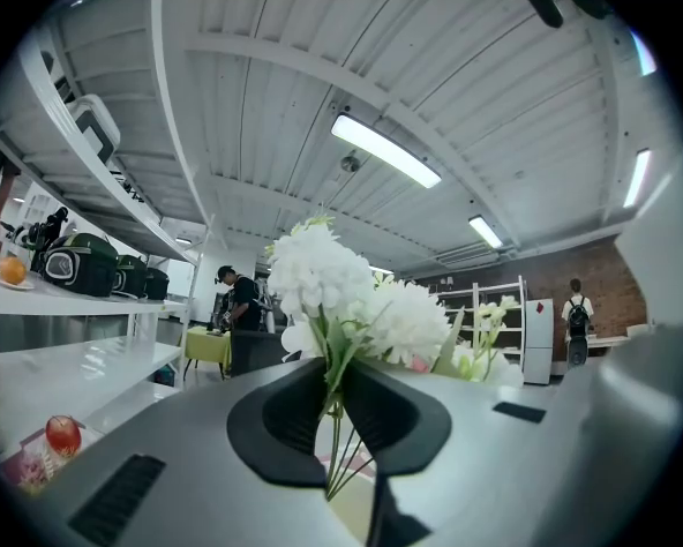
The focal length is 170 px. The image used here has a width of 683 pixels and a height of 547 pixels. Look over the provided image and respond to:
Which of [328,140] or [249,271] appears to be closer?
[328,140]

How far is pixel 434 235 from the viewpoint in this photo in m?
3.429

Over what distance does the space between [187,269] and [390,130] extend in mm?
5296

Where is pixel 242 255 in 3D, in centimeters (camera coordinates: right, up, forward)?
(-282.7, 51.9, 455.8)

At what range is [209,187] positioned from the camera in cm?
212.2

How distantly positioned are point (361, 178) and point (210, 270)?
4439mm

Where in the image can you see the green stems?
[336,441]

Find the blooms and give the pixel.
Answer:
(346, 287)

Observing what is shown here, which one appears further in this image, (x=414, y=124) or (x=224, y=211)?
(x=224, y=211)

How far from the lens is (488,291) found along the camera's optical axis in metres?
3.389

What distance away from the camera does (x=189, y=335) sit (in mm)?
1624

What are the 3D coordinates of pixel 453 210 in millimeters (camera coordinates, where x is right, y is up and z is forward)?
(1853, 1029, 2512)

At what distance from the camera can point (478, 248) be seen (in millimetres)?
3427

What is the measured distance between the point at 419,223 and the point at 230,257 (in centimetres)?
479.4

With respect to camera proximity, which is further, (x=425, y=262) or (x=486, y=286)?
(x=425, y=262)

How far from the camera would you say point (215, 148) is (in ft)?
5.189

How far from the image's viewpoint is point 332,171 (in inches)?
81.66

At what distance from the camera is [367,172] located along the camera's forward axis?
2047 mm

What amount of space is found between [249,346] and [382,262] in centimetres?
434.5
